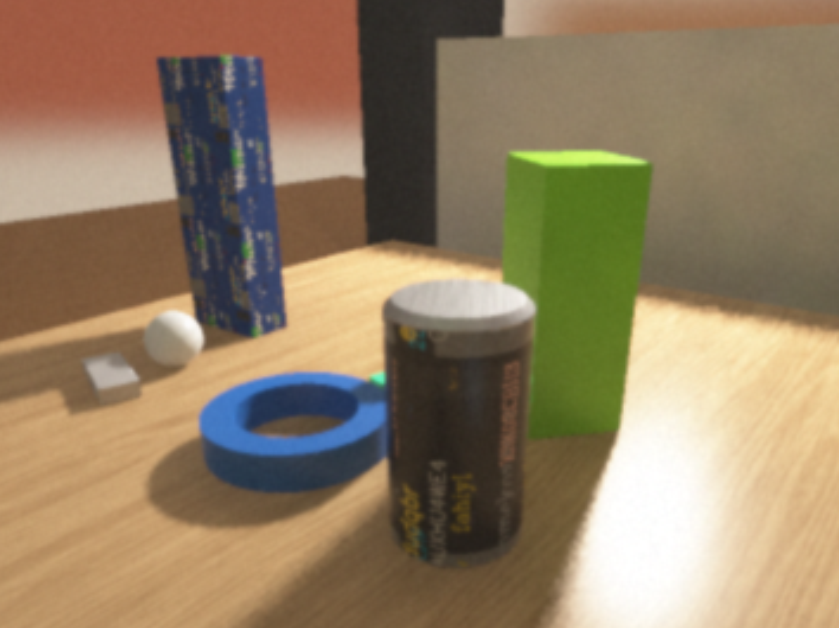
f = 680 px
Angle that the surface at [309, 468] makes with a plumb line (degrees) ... 0
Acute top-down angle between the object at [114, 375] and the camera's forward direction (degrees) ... 32
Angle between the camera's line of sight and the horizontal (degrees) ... 18
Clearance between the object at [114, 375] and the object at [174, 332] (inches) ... 0.7
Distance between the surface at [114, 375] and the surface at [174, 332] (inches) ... 2.1
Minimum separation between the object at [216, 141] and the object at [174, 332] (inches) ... 2.1
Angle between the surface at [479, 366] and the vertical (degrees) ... 0
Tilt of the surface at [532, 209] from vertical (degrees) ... 0
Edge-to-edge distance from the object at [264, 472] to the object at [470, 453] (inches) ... 1.7
